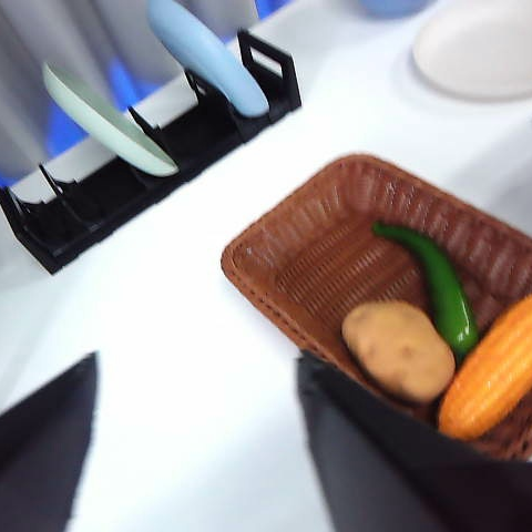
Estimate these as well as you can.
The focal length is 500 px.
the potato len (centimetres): 9
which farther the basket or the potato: basket
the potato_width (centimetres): 7
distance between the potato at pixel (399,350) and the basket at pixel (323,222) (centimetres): 19
